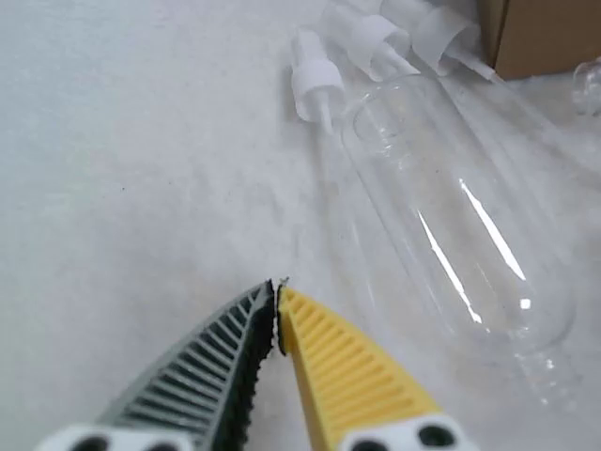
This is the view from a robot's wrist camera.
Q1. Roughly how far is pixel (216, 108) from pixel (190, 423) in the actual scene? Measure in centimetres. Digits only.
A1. 17.3

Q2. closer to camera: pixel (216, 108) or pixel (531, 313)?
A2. pixel (531, 313)

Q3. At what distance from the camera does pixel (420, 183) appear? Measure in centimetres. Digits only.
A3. 17.0

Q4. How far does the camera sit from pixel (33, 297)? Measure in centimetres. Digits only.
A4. 21.4

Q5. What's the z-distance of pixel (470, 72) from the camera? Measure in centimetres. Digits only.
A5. 18.1

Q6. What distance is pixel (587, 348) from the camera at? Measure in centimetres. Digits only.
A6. 13.4

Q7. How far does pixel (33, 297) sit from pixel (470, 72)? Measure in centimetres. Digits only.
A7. 23.2

